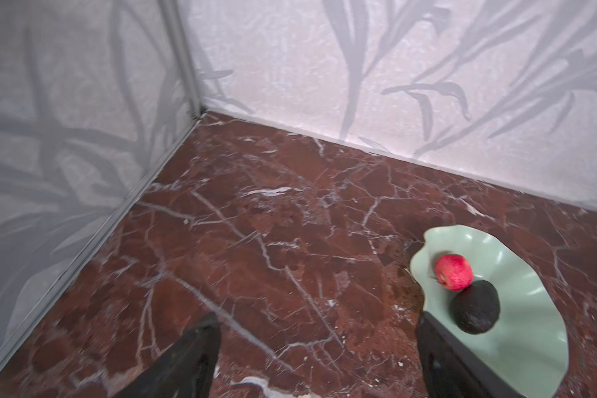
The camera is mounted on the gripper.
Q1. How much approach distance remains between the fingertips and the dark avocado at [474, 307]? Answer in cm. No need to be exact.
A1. 16 centimetres or so.

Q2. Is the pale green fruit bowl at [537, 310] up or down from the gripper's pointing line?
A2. You'd move down.

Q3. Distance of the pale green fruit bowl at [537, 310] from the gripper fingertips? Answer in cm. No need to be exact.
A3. 45 centimetres.

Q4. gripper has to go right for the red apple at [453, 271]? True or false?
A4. True

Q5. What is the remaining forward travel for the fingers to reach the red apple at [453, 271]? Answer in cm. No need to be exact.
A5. 21 centimetres from the fingertips.

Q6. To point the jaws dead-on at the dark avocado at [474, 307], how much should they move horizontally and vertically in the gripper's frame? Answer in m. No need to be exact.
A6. Go 0.24 metres right and 0.19 metres down.

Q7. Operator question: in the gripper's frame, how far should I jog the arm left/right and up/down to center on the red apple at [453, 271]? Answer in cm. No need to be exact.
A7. Go 22 centimetres right and 17 centimetres down.

